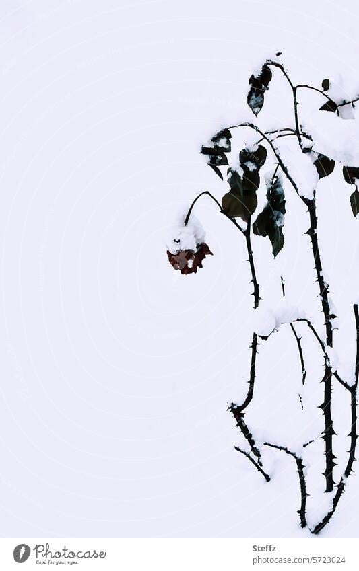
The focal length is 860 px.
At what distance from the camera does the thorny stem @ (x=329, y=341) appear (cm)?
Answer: Approximately 99.0 cm.
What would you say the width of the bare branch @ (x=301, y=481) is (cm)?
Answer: Approximately 0.7 cm.
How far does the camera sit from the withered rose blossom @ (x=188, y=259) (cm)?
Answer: Approximately 103.0 cm.
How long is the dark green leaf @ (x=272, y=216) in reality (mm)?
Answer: Approximately 94 mm.
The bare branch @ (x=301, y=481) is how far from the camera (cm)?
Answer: Approximately 102.9 cm.
